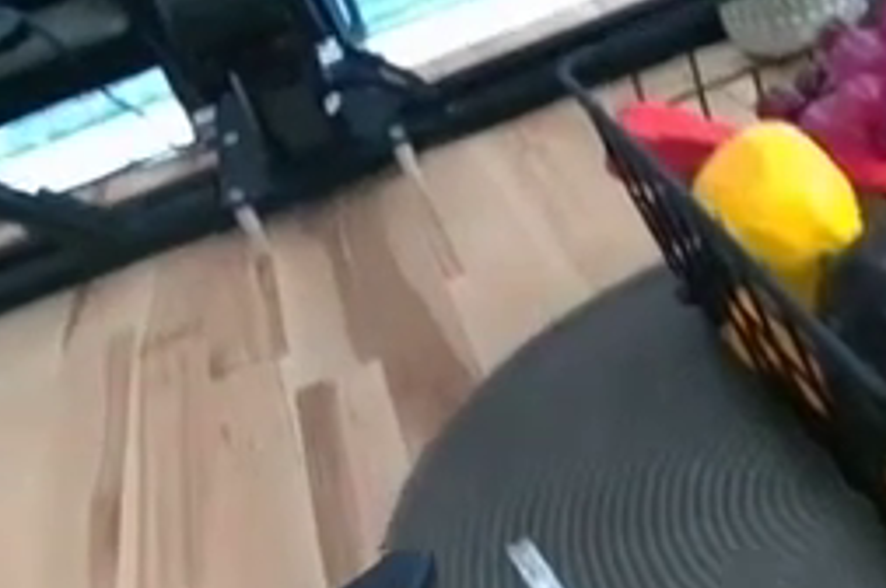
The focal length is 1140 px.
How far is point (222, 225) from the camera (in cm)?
73.6
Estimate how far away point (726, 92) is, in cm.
69.9
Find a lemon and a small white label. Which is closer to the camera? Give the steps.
Lemon: at (775, 190), depth ≈ 34.9 cm
Small white label: at (541, 582), depth ≈ 41.0 cm
Compare the depths: 34.9 < 41.0
Closer: lemon
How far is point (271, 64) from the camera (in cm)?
70.5
